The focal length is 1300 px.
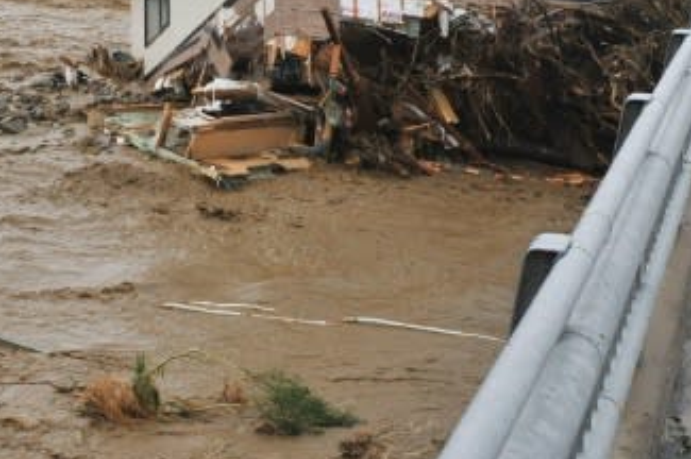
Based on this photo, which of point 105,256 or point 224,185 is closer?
point 105,256

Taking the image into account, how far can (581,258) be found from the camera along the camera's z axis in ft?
9.95

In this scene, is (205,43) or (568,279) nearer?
(568,279)

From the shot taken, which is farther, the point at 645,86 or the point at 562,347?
the point at 645,86

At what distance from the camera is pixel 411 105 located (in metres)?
15.5

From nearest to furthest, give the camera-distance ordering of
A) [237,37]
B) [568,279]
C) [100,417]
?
[568,279]
[100,417]
[237,37]

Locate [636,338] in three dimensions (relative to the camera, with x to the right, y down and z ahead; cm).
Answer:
(80, 30, 376)

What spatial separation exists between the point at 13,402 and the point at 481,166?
29.1 ft

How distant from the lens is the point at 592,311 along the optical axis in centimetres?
316

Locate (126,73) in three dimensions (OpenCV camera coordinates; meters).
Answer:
(-4.37, -3.13, 25.71)

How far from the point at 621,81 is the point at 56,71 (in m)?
14.1

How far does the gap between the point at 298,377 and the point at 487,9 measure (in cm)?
834

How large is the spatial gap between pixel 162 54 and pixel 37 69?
174 inches

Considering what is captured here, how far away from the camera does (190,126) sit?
50.9ft

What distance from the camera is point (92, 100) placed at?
21319 mm

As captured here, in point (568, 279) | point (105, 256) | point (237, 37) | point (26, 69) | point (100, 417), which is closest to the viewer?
point (568, 279)

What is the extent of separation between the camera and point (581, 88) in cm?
1486

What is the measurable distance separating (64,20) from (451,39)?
23814 mm

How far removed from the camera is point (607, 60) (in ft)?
48.3

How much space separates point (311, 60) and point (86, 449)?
9.64 m

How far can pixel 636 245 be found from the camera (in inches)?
146

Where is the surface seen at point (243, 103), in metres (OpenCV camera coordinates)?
(-1.27, -1.58, 16.23)

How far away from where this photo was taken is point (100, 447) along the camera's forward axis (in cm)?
676
